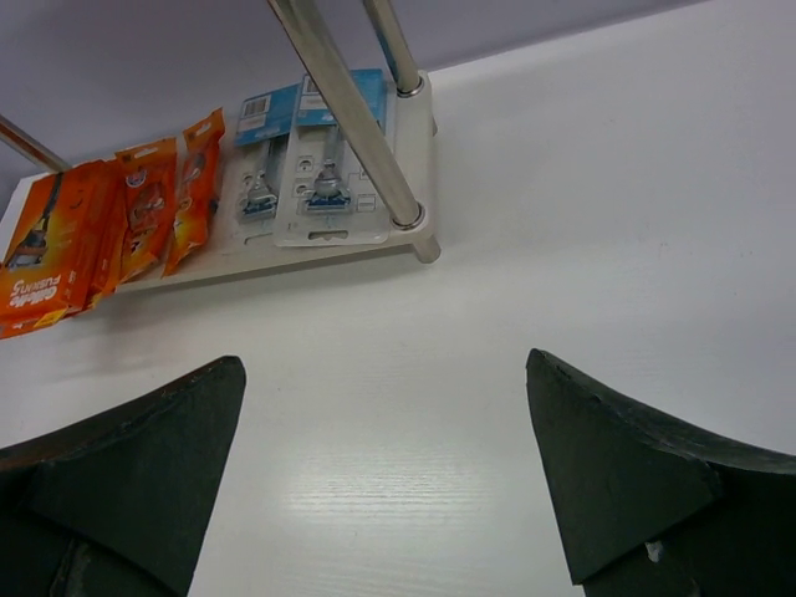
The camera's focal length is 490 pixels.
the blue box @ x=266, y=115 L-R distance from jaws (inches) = left: 5.2
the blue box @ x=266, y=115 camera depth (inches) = 20.0
